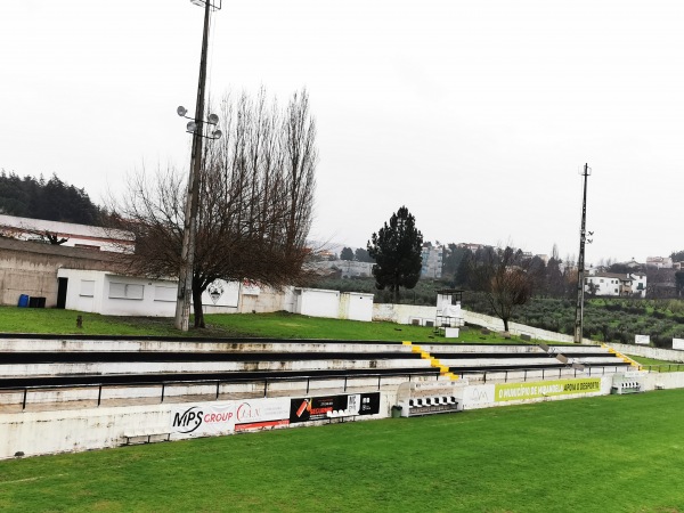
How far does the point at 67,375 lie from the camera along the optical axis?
60.0 feet

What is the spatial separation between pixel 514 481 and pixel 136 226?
2159 centimetres

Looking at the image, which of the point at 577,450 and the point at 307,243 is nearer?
the point at 577,450

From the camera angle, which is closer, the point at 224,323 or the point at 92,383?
the point at 92,383

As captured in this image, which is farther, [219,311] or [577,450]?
[219,311]

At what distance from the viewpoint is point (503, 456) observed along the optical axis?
698 inches

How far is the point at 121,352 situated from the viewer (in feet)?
68.9

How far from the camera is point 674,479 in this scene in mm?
16453

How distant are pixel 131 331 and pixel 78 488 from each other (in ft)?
45.7

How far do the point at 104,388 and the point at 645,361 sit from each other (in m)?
48.0

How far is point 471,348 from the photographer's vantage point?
3584cm

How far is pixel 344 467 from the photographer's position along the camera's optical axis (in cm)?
1503

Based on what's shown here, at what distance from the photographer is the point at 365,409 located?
2109 cm

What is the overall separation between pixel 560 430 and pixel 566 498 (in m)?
8.80

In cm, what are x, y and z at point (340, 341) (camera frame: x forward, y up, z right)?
(2930, -428, -9)

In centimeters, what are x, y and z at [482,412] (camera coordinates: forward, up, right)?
(2491, -667, 604)

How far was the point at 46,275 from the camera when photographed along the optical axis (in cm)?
3225

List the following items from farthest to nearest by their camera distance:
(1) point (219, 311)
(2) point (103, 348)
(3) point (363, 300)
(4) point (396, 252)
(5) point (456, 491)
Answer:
1. (4) point (396, 252)
2. (3) point (363, 300)
3. (1) point (219, 311)
4. (2) point (103, 348)
5. (5) point (456, 491)

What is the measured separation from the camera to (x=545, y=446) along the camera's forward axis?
19.5 metres

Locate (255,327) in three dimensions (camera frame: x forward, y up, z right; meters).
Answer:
(33.62, -4.12, -4.98)

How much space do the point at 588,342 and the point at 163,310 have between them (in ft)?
129

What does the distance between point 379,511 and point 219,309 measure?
29.3m

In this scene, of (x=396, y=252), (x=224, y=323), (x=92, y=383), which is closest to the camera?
(x=92, y=383)
